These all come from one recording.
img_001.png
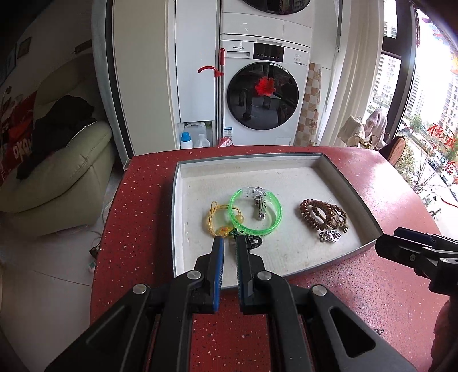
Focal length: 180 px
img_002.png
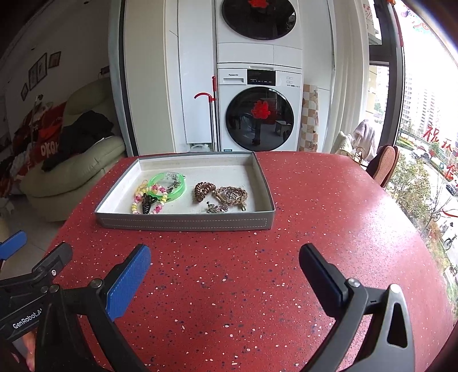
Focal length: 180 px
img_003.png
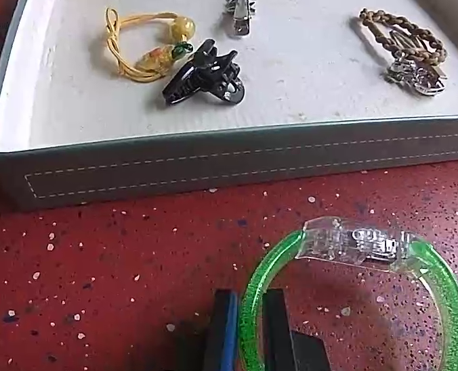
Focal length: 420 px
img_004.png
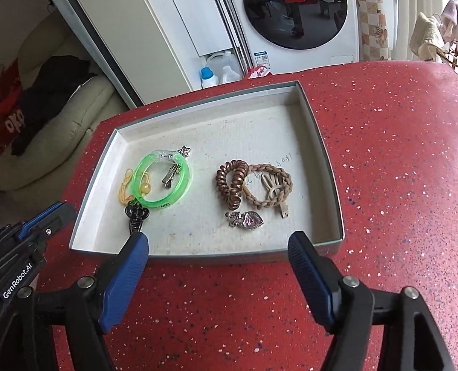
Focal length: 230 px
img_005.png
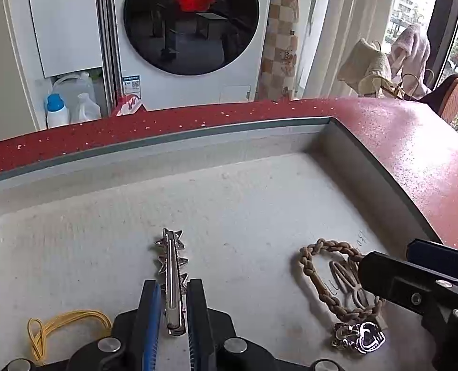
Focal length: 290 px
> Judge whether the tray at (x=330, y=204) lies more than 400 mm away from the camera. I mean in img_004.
Nope.
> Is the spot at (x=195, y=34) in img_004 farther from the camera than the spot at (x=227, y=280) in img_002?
Yep.
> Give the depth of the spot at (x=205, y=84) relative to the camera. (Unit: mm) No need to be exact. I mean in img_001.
About 939 mm.
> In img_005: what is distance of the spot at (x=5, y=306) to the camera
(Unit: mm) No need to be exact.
About 119 mm.
